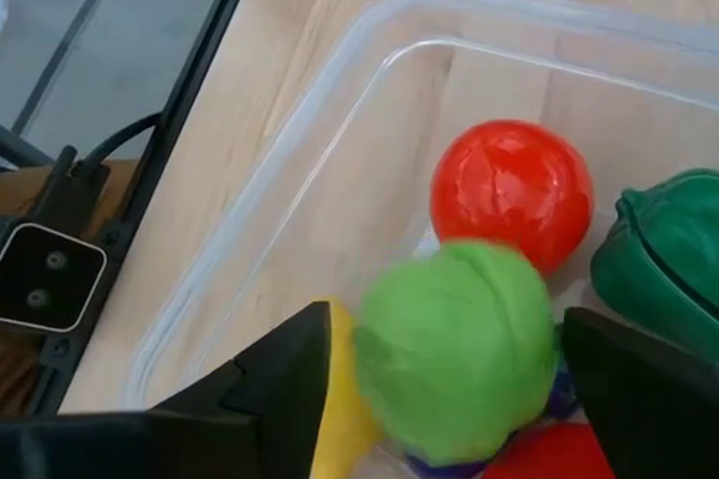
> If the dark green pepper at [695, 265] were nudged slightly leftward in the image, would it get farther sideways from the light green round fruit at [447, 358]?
no
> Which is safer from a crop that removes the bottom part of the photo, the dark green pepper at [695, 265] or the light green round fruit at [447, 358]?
the dark green pepper
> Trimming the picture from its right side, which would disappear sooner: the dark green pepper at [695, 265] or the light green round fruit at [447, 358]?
the dark green pepper
